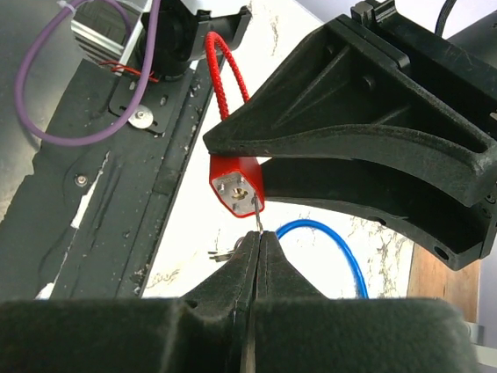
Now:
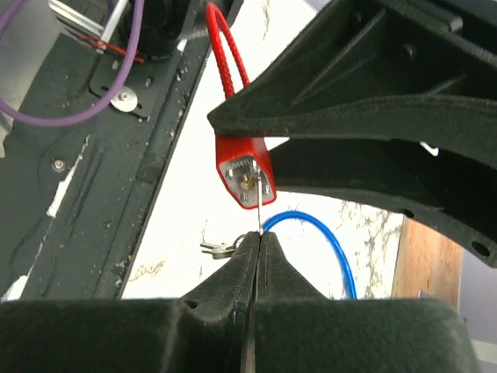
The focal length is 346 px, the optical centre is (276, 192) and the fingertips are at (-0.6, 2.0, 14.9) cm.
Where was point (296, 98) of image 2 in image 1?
[275, 123]
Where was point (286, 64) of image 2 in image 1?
[270, 92]
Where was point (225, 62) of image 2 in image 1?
[221, 87]
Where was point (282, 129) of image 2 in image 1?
[263, 150]
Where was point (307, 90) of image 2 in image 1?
[285, 115]
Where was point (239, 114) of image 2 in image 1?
[228, 137]
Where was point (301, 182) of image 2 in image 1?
[287, 193]
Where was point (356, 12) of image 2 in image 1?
[328, 46]
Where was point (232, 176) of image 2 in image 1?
[223, 189]
